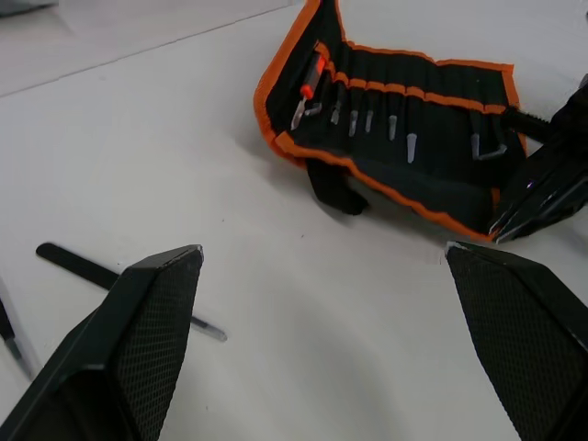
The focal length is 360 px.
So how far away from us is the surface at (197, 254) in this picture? approximately 102 mm
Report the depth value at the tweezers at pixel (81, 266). approximately 184 mm
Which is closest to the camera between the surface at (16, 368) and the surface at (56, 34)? the surface at (16, 368)
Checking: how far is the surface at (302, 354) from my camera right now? approximately 163 mm
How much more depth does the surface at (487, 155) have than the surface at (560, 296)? approximately 179 mm
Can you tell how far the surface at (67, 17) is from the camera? approximately 349 mm
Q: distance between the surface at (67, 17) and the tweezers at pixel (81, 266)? approximately 297 mm
